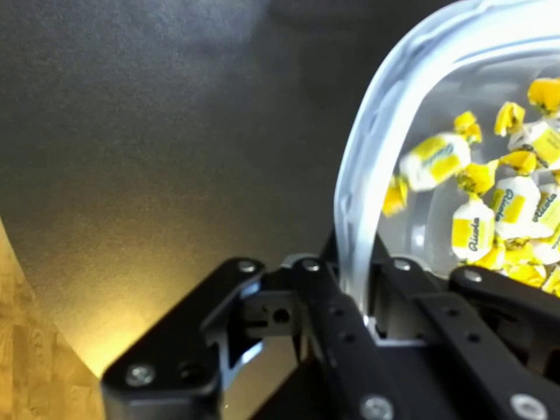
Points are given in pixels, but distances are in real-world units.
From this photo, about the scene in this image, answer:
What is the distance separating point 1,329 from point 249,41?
1.705 m

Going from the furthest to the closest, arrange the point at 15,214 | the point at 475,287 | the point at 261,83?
the point at 15,214
the point at 261,83
the point at 475,287

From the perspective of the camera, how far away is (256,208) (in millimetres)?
347

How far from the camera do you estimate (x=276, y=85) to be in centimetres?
28.8

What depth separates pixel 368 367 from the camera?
81mm

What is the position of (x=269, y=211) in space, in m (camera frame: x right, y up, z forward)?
(-0.008, -0.001, 0.348)

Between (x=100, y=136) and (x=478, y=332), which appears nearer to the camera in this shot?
(x=478, y=332)

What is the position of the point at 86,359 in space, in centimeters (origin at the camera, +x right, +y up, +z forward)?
(-20.7, -16.0, 45.4)

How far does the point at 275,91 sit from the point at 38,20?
0.497ft

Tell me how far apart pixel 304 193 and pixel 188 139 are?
0.098 metres

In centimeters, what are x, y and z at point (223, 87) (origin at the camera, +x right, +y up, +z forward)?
(-3.8, 8.2, 28.7)

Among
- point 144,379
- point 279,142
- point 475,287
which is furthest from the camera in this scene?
point 279,142

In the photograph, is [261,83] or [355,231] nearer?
[355,231]

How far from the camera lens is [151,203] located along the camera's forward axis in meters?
0.340

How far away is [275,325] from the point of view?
123 millimetres

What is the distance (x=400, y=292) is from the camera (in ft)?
0.371

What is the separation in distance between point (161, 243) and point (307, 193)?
133mm

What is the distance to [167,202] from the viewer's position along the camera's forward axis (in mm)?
340

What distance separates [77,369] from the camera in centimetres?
170.6

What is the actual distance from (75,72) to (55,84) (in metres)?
0.018

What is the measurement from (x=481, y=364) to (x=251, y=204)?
0.271 metres

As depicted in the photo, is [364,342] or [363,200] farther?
[363,200]

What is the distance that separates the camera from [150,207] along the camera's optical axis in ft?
1.124
